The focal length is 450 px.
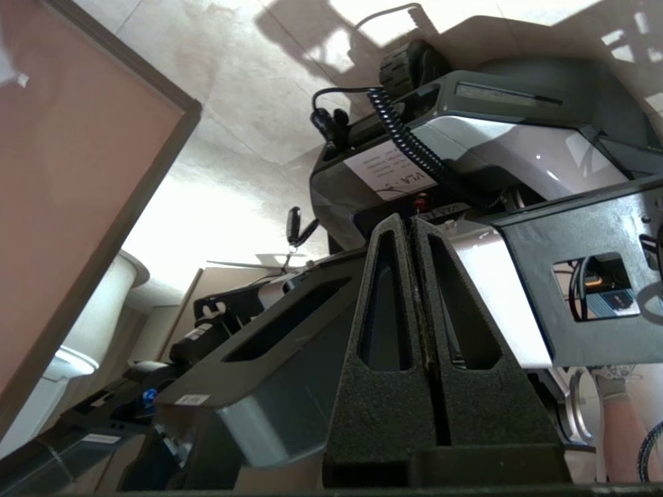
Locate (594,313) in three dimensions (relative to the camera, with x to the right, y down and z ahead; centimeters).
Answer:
(22.5, 5.5, 36.1)

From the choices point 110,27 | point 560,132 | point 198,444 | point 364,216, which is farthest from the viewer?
point 110,27

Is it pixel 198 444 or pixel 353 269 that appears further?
pixel 353 269

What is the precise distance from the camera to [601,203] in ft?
1.04

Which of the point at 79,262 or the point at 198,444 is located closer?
the point at 198,444

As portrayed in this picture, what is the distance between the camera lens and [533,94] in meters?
0.49

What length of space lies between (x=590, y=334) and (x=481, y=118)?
251 mm

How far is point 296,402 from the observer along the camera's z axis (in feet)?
1.07

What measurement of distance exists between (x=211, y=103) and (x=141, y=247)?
37.48 inches

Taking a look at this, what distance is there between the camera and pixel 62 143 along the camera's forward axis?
0.80 m

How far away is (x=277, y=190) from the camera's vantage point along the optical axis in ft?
3.75

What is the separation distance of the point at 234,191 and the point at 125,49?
0.41m

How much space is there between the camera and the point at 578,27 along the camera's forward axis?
59.2 cm

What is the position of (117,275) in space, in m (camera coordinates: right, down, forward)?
(-0.812, 0.104, 1.787)

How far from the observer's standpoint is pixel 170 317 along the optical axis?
2239mm

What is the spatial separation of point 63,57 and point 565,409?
101.8cm

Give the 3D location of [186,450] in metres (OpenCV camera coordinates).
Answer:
(-0.102, 0.144, 0.329)

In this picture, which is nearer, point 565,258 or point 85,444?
point 565,258

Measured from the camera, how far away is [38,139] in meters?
0.77

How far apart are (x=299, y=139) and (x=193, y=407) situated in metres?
0.72

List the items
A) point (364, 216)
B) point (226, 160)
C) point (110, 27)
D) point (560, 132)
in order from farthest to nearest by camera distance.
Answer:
point (226, 160), point (110, 27), point (364, 216), point (560, 132)

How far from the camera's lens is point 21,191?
74.4 cm

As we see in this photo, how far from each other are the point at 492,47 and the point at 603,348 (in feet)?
1.61
